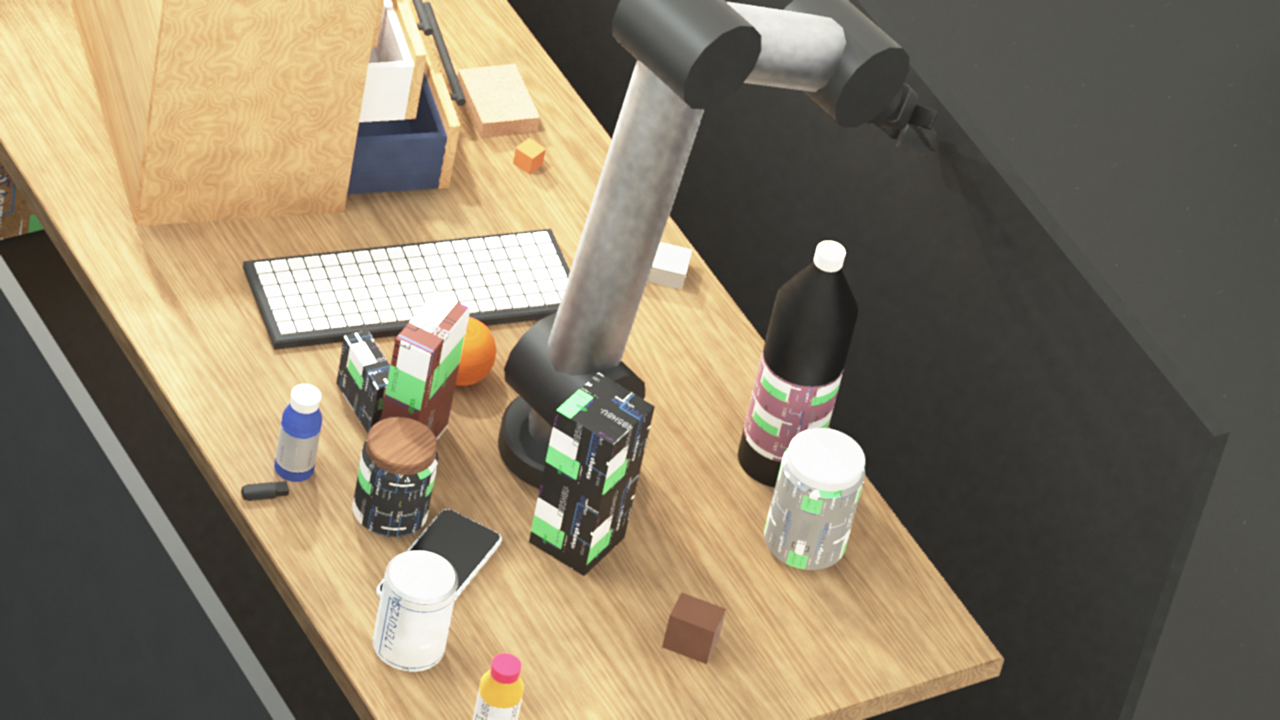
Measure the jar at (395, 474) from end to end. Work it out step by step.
Physical size ≈ 12.6 cm
Edges: (384, 535), (407, 418)
Size in the image = sqrt((407 - 384)^2 + (535 - 418)^2) = 119 px
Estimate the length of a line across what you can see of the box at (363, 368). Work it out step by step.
Physical size ≈ 8.9 cm
Edges: (356, 415), (369, 334)
Size in the image = sqrt((369 - 356)^2 + (415 - 334)^2) = 82 px
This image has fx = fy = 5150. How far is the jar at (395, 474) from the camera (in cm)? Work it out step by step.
Distance from the camera = focal length * physical size / size in the image = 5150 * 12.6 / 119 = 545.3 cm
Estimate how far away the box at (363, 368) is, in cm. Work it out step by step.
Distance from the camera = focal length * physical size / size in the image = 5150 * 8.9 / 82 = 559.0 cm
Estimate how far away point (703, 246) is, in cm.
616.9
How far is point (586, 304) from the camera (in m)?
5.342
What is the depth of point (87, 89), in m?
5.817
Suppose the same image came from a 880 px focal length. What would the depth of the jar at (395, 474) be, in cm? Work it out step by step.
Distance from the camera = focal length * physical size / size in the image = 880 * 12.6 / 119 = 93.2 cm
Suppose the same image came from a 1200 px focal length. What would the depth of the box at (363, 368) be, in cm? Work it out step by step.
Distance from the camera = focal length * physical size / size in the image = 1200 * 8.9 / 82 = 130.2 cm
